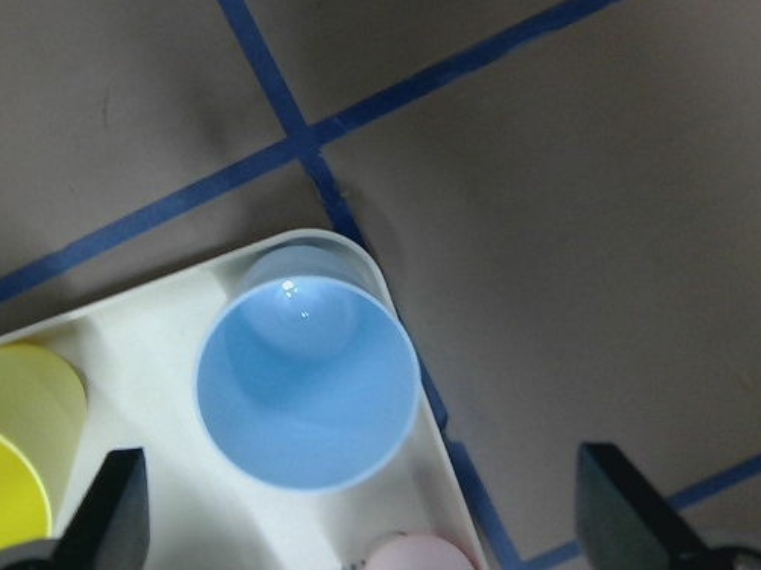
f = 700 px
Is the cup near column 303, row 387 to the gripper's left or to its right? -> left
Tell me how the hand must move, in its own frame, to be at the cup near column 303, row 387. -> left by 1.3 cm, down by 3.5 cm and forward by 13.8 cm
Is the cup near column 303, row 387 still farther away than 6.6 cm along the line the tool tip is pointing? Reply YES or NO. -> YES
